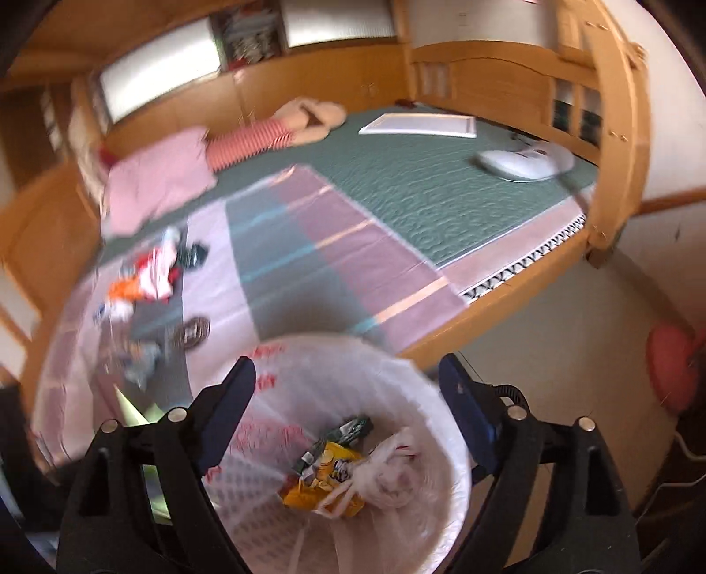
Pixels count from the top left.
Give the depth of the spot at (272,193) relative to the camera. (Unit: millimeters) I'd estimate 720 mm.
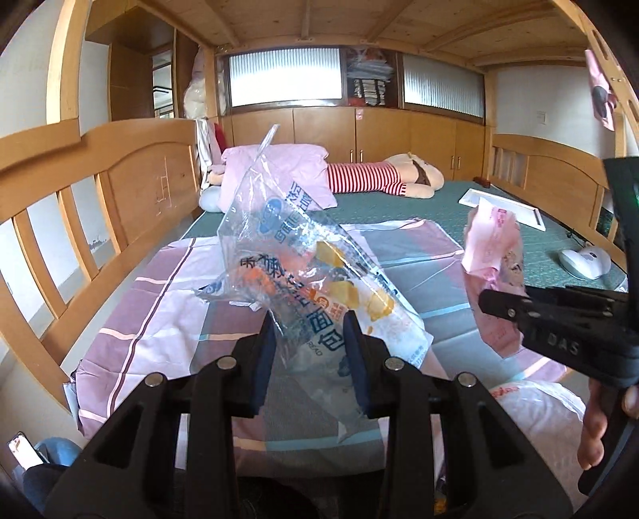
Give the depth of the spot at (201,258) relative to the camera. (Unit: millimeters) I'd estimate 679 mm.
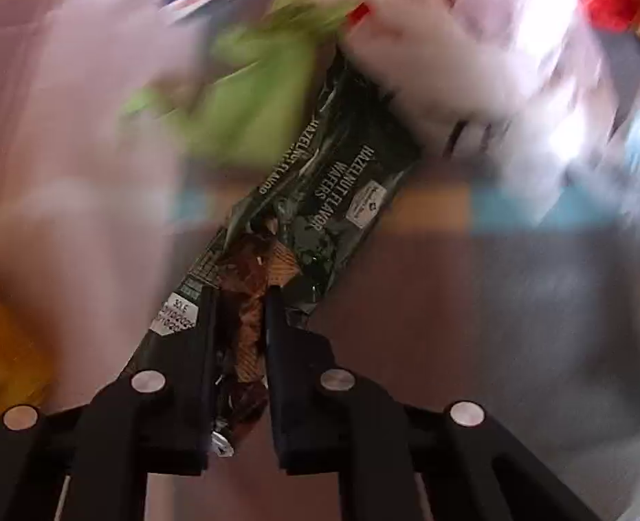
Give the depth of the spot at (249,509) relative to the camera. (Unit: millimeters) I'd estimate 146 mm.
